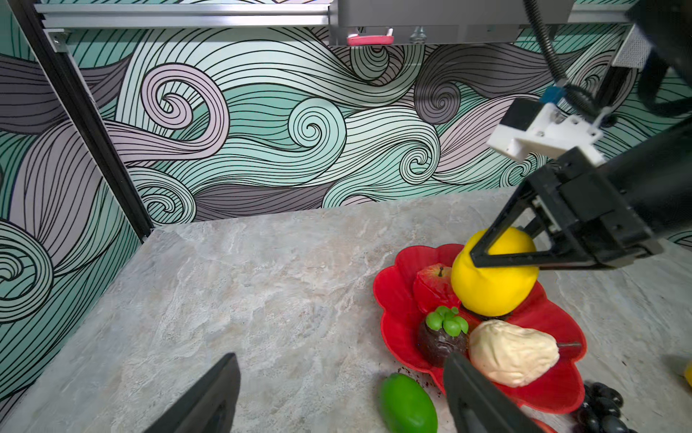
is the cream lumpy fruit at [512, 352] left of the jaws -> Nope
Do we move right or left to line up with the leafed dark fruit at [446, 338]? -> Right
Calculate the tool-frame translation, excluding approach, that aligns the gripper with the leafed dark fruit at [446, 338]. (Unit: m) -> 0.128 m to the right, then 0.158 m down
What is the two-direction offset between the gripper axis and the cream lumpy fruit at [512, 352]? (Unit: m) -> 0.189 m to the right, then 0.148 m down
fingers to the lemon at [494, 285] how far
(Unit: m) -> 0.183 m
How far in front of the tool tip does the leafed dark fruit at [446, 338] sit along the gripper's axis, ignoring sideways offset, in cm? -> 13.9 cm
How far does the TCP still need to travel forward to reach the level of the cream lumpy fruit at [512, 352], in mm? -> 112 mm
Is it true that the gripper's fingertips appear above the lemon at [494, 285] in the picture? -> Nope
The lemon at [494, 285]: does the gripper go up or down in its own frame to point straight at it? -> Down
